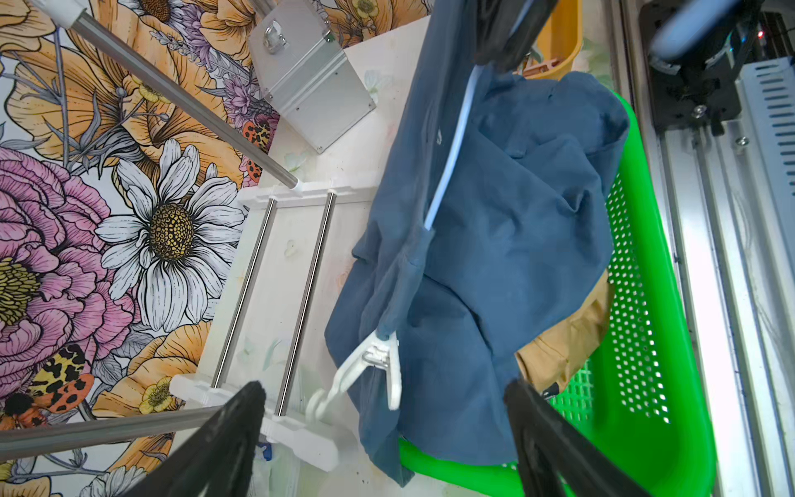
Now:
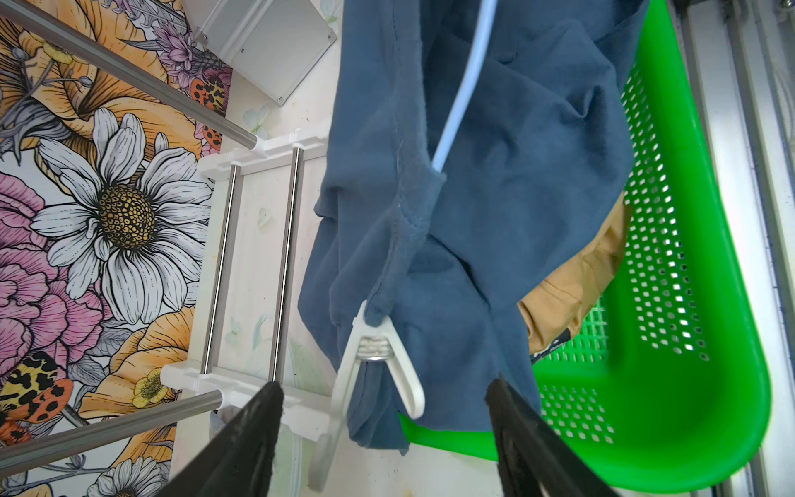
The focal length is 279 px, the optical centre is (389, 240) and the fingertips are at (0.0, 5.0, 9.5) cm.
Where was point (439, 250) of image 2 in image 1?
[455, 300]
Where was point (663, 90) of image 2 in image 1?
[637, 199]
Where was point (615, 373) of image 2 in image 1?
[599, 432]
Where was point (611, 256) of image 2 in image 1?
[597, 325]
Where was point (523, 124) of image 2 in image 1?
[528, 209]
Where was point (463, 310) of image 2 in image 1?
[470, 352]
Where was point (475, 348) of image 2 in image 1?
[477, 386]
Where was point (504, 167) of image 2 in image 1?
[510, 241]
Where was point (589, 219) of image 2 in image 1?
[576, 292]
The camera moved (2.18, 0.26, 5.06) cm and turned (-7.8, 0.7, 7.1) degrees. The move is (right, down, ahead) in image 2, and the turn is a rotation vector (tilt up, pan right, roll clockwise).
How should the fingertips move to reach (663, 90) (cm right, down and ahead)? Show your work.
Match in image 1: (637, 199)
Lens distortion: small, but non-square pixels can throw off triangulation
Depth by eye: about 18.8 cm
Right of the camera: about 18.6 cm
Down from the camera: about -9.5 cm
Offset = (right, down, depth) - fingertips = (18.6, -9.5, 18.8) - (0.0, 5.0, 9.5) = (18.6, -14.5, 9.3) cm
Between the fingers? no
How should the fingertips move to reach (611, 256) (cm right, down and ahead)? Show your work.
Match in image 1: (597, 325)
Lens distortion: small
Corrected for the turn = (597, 325) rotated by (7.8, -0.7, -7.1) degrees = (593, 260)
Parallax in x = 593 - 611 = -18 px
Pixels from centre = 593 - 389 = 204 px
Depth = (focal length * move right - pixels from centre * move ahead) / parallax = (279 * 2.18 - 204 * 5.06) / (-18) = (608.22 - 1032.24) / (-18) = -424.02 / (-18) = 23.6 cm
Right of the camera = (x - centre x) * depth / focal length = (611 - 389) * 23.6 / 279 = 18.8 cm
Down from the camera = (y - centre y) * depth / focal length = (256 - 240) * 23.6 / 279 = 1.4 cm
Offset = (right, down, depth) - fingertips = (18.8, 1.4, 23.6) - (0.0, 5.0, 9.5) = (18.8, -3.6, 14.1) cm
Between the fingers? no
